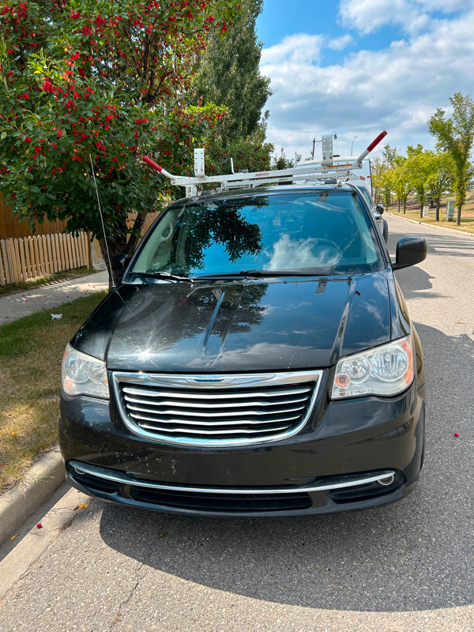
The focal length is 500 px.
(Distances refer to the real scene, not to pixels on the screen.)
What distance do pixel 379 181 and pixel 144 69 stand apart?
234 ft

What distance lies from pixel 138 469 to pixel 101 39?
5192 millimetres

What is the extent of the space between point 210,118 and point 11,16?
2.67m

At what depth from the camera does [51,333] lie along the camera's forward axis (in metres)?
6.42

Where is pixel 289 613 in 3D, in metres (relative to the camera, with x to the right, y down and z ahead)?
(0.23, 1.29, 2.17)

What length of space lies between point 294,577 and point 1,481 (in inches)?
72.9

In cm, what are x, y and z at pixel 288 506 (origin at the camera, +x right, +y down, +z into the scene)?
(24, 88, 230)

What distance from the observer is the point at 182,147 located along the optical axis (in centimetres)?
657

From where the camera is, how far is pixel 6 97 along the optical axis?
5309mm

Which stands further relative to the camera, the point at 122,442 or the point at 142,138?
the point at 142,138

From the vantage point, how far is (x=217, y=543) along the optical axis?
2.64 metres

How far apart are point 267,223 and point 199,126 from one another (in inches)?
129

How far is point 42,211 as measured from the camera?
19.2 ft

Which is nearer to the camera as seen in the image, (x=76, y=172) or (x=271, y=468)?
(x=271, y=468)

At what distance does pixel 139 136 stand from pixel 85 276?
7.00m

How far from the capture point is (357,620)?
212 cm

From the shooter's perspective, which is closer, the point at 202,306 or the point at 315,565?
the point at 315,565

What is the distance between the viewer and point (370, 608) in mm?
2176

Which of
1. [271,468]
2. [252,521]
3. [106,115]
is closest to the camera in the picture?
[271,468]

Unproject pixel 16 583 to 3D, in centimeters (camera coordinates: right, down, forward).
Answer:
(-109, 132, 247)

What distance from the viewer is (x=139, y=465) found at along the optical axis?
7.76 feet

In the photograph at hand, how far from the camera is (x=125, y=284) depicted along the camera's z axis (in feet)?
11.7

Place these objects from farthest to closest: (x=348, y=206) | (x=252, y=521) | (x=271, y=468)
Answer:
(x=348, y=206), (x=252, y=521), (x=271, y=468)
